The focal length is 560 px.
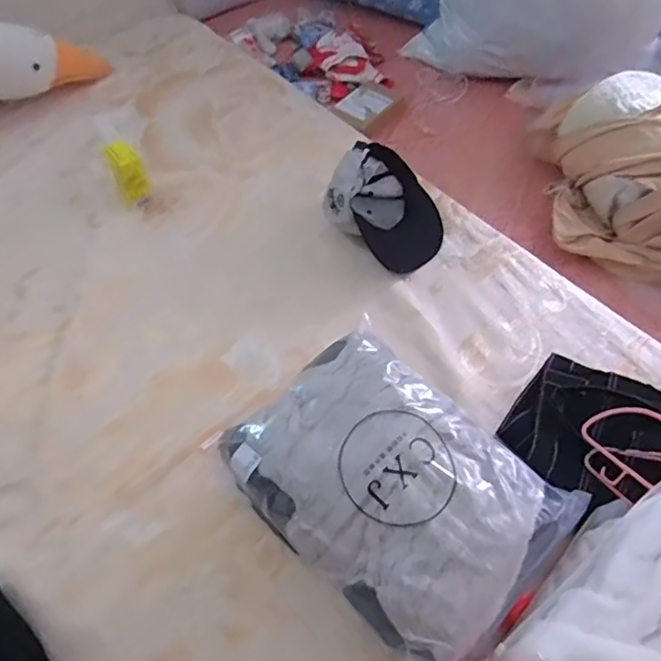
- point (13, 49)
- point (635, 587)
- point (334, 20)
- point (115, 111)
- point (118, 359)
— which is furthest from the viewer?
point (334, 20)

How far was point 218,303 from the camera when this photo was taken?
0.91 meters

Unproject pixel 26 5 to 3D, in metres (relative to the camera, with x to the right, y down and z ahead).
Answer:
(-0.729, -0.778, 1.390)

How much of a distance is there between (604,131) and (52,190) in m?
1.12

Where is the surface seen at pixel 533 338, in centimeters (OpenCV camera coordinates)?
(33.2, 1.4, 91.3)

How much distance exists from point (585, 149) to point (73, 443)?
3.722 feet

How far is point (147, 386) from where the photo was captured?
2.760ft

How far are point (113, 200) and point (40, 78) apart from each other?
33.3 centimetres

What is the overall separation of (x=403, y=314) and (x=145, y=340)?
411 mm

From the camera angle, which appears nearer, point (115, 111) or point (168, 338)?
point (168, 338)

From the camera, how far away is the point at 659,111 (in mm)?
1149

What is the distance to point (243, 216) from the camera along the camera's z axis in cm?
104.5

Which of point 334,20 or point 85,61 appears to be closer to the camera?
point 85,61

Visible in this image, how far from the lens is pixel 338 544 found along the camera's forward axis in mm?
595

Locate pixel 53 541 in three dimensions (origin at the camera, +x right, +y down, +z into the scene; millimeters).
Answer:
(-362, 277, 736)

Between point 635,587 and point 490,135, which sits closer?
point 635,587

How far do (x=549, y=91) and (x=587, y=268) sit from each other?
2.021 ft

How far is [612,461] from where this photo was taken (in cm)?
72.2

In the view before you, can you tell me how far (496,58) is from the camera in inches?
56.52

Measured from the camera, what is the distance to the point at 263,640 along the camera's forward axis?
2.236 feet

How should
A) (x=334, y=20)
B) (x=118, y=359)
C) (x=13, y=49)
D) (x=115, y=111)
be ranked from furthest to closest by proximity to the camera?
(x=334, y=20) → (x=115, y=111) → (x=13, y=49) → (x=118, y=359)

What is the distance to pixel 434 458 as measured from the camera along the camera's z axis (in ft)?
2.06

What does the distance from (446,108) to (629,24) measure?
498 millimetres
